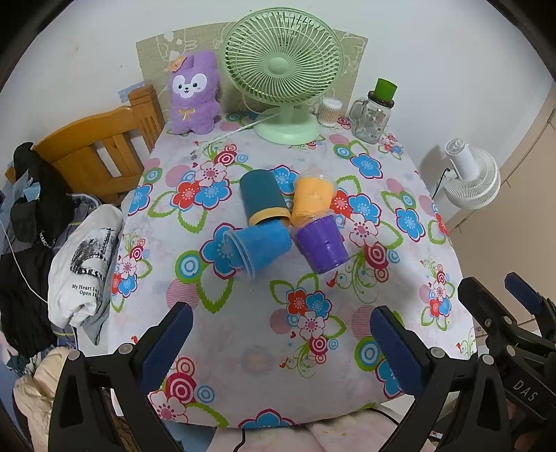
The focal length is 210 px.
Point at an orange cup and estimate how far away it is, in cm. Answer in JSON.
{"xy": [313, 198], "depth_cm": 32.7}
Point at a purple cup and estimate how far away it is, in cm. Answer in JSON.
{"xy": [323, 245], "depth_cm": 29.4}
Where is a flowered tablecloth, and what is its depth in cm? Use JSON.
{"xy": [243, 334], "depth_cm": 28.5}
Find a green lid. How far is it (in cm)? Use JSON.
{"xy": [385, 90], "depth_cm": 37.4}
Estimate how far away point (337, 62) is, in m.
0.263
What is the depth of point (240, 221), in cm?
36.9
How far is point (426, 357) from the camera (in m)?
0.060
